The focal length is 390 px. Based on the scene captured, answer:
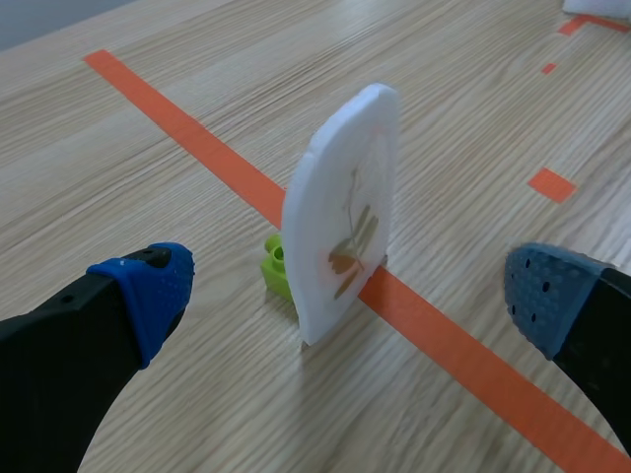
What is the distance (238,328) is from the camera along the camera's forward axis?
166 mm

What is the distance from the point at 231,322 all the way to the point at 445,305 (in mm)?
93

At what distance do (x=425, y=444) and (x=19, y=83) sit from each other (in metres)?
0.357

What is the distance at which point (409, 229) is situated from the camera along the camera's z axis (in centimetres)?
19.5

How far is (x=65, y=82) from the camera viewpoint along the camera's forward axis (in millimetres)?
285

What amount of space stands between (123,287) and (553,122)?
0.259m

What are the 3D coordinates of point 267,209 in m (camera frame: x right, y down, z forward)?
(-0.027, -0.018, 0.205)

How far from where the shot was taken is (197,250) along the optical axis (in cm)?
19.1

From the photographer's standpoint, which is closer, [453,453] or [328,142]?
[328,142]

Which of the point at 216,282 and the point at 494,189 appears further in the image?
the point at 494,189

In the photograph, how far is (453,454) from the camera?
0.444 feet

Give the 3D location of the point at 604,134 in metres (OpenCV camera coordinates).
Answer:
(0.172, -0.066, 0.231)

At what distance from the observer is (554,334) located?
0.092 m

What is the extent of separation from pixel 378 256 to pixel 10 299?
0.563 ft

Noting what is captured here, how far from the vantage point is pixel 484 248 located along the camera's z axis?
186 mm

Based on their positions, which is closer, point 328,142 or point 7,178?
point 328,142

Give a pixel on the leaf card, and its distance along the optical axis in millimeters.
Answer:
(342,212), 119 millimeters

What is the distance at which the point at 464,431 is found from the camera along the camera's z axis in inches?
5.50
